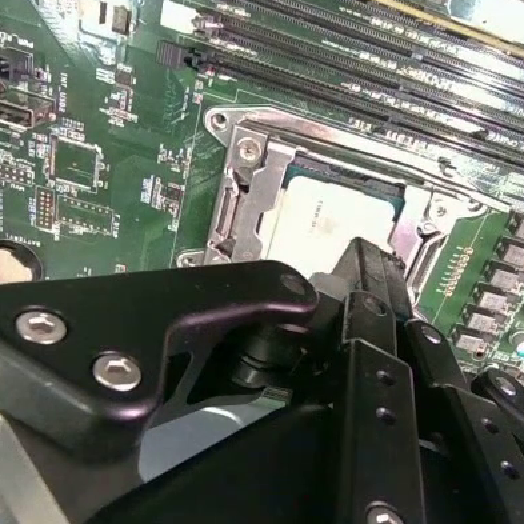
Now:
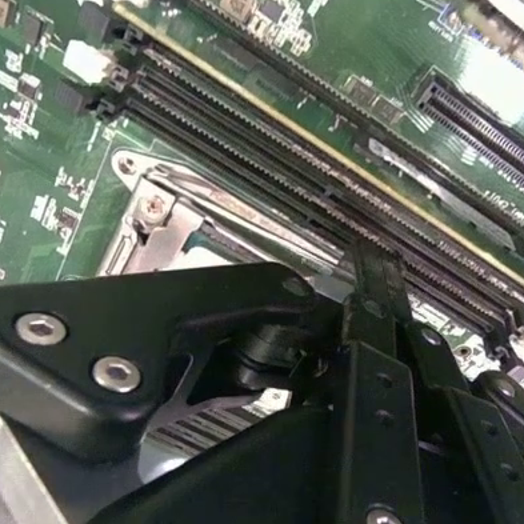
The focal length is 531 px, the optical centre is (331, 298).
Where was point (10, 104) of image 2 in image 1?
[110, 97]
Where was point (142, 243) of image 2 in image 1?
[244, 191]
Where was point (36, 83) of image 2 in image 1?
[129, 69]
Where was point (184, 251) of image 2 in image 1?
[284, 187]
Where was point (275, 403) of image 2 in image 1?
hidden
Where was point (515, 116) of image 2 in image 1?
out of view
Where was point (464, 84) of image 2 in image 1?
out of view
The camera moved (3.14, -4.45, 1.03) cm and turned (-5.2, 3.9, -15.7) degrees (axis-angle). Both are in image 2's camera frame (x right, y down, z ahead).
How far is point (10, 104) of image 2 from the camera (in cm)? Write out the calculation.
Same point in image 1: (110, 97)
Lens distortion: too large to triangulate
Estimated depth ≈ 15.2 cm
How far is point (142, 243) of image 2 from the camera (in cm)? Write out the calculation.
Same point in image 1: (244, 191)
Lens distortion: small
With the camera's turn undone = (244, 191) rotated by (5.2, -3.9, 15.7) degrees = (245, 113)
Disparity in y = 113 - 243 = -130 px
Pixels from centre = 113 - 298 = -185 px
Depth = (focal length · move down - pixels from centre · move ahead) / disparity = (531 · (-4.45) - (-185) · 1.03) / (-130) = (-2362.95 - (-190.55)) / (-130) = -2172.4 / (-130) = 16.7 cm
